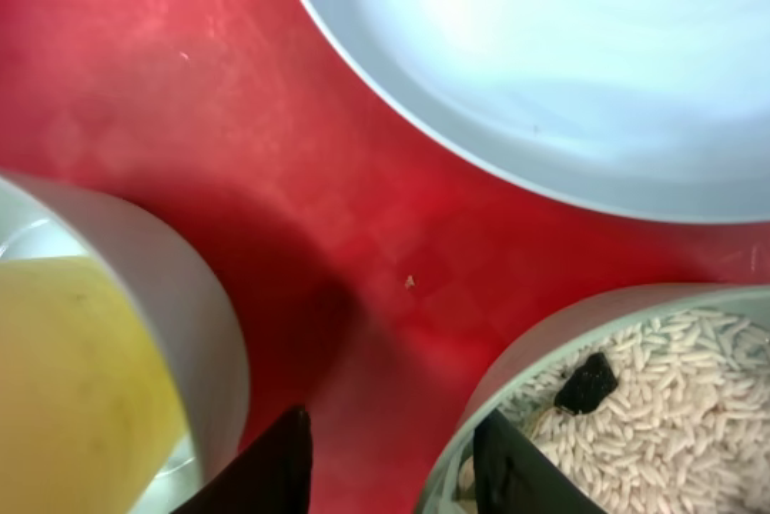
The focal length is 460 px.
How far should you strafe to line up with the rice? right 8.3 cm
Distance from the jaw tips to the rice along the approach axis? about 1.6 cm
